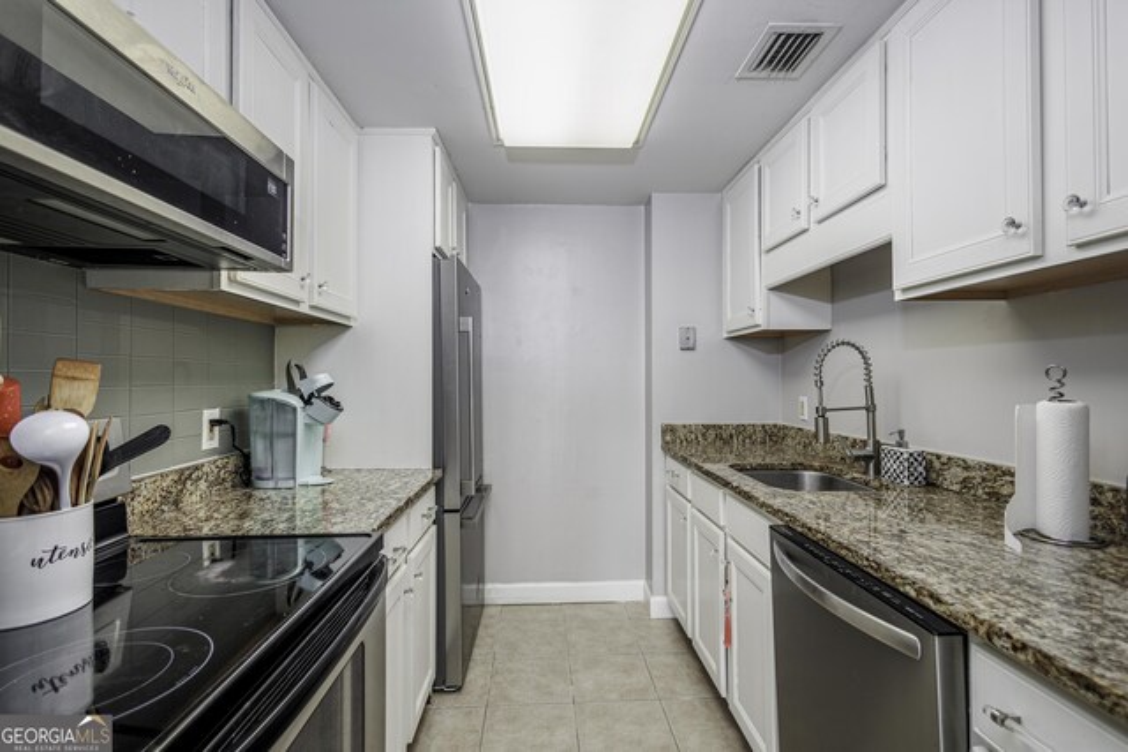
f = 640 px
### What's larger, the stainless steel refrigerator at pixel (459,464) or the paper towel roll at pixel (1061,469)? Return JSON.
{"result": "stainless steel refrigerator"}

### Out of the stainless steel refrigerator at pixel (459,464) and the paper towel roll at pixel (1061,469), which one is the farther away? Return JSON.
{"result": "stainless steel refrigerator"}

